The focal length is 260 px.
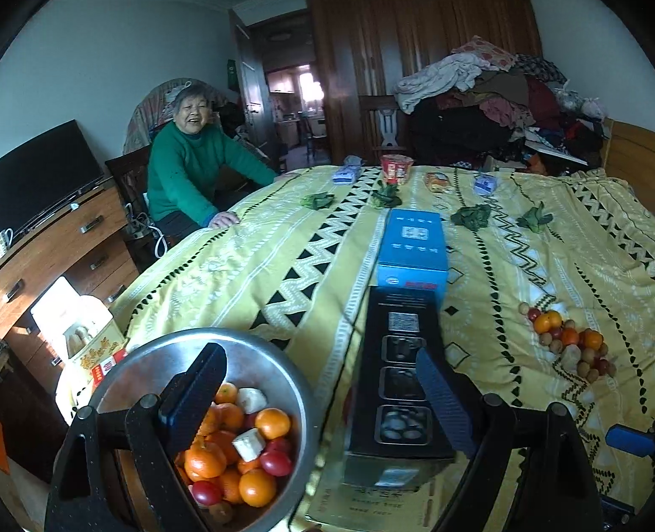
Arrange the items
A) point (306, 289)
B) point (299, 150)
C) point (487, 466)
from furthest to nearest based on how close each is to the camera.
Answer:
point (299, 150), point (306, 289), point (487, 466)

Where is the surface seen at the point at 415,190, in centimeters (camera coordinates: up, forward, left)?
(29.2, 93.4, -33.7)

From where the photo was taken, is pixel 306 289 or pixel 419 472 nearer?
pixel 419 472

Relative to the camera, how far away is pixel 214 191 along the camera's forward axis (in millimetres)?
1180

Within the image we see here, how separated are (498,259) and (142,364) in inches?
27.14

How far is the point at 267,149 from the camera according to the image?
8.017 ft

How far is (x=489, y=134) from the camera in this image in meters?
1.167

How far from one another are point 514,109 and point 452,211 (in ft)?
3.332

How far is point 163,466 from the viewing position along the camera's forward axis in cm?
4.2

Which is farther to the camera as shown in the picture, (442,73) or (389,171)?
(442,73)

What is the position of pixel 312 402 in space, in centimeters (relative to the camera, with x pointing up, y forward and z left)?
(-13.2, 22.9, 1.4)

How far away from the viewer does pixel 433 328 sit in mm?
222

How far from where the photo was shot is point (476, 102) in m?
1.117

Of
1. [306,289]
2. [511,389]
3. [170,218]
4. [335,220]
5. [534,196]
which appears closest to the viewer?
[511,389]

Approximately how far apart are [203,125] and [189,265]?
0.743 m

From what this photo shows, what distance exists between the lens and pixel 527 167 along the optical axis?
1092mm

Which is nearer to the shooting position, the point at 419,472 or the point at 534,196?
the point at 419,472

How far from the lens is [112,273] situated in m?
0.896

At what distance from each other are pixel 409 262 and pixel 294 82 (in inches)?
128.66

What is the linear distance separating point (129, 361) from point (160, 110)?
1.910m

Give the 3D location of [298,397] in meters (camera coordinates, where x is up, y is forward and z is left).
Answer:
(-0.131, 0.235, 0.029)

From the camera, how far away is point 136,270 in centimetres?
103.4

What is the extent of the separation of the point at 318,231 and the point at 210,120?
90.8cm
